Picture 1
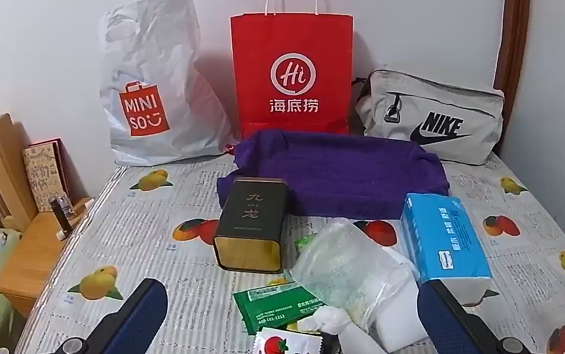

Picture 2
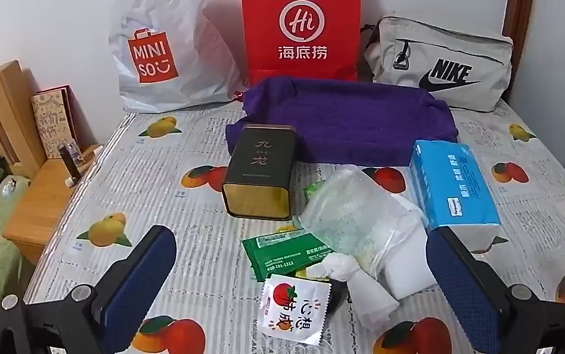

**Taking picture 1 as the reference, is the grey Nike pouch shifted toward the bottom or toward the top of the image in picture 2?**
toward the top

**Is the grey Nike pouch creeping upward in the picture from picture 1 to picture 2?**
yes

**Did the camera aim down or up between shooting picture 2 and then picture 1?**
up

